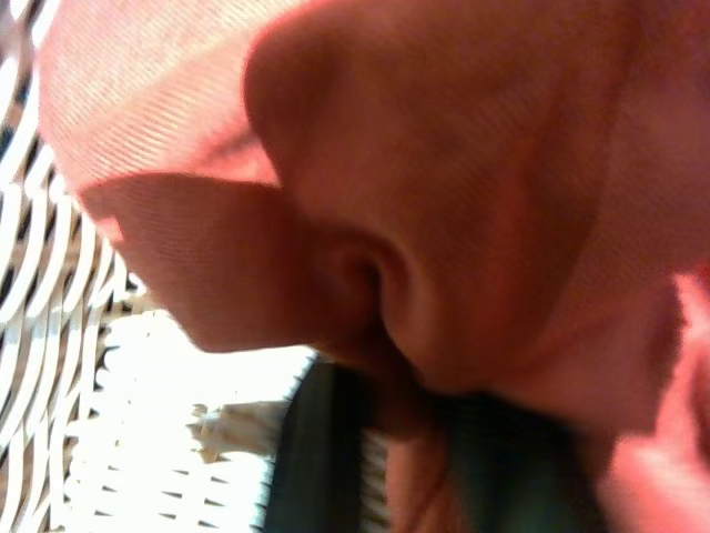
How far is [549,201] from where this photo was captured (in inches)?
2.45

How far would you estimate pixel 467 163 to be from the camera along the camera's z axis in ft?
0.195

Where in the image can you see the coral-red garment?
(444, 221)

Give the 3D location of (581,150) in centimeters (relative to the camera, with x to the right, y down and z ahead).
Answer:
(3.1, -1.6, 5.9)

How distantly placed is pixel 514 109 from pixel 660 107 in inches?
0.82

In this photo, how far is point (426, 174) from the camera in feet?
0.200

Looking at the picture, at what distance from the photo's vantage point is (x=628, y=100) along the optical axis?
58mm

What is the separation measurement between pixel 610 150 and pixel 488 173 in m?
0.017

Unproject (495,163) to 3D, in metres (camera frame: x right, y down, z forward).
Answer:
(0.019, -0.015, 0.059)

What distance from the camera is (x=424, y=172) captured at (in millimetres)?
61

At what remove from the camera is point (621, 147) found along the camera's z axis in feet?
0.195

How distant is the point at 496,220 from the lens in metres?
0.063

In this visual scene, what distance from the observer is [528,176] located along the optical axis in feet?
0.200
